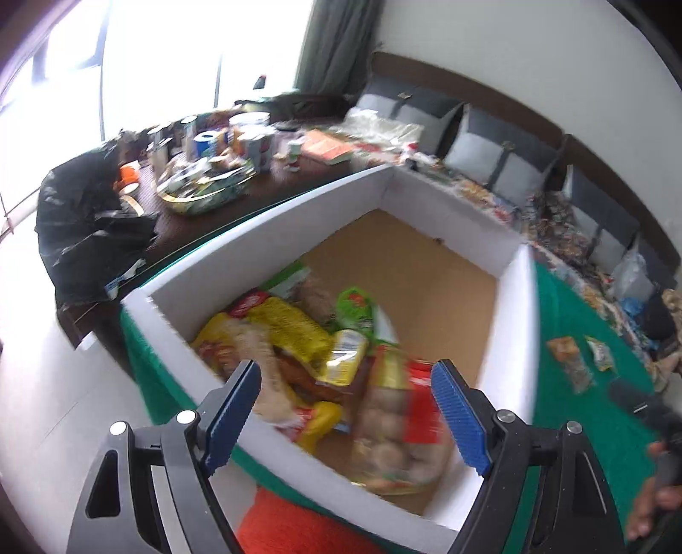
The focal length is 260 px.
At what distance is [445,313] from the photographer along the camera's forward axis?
0.353 metres

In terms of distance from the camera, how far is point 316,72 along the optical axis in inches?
46.83

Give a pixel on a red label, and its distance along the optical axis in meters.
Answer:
(424, 412), 0.226 meters

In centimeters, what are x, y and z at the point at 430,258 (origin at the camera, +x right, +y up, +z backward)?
(15.1, 6.1, -44.3)

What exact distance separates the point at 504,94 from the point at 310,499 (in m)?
1.732

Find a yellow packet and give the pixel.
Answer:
(281,328)

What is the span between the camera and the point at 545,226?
34.49 inches

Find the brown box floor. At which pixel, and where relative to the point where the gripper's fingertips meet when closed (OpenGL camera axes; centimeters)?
(409, 264), offset (10.5, 8.0, -28.4)

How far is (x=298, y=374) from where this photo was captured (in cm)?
23.2

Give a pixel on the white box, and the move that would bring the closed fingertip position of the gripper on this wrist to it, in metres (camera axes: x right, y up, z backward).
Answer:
[256,239], offset (-0.096, 0.093, -0.140)

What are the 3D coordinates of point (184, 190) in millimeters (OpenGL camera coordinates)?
(-389, 250, -518)

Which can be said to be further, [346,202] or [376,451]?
[346,202]

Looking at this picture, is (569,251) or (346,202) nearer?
(346,202)

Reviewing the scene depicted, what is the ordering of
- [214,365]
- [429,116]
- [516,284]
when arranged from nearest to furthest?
[214,365], [516,284], [429,116]

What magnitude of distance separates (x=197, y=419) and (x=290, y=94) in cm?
160.0

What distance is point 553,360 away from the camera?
0.337m

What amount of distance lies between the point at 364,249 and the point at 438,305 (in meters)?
0.146

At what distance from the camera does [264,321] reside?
0.885 ft

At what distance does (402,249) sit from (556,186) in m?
1.293

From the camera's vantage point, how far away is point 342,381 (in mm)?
221

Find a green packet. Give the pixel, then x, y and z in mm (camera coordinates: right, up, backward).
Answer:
[356, 307], at (13, -16, -299)

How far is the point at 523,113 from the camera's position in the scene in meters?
0.937
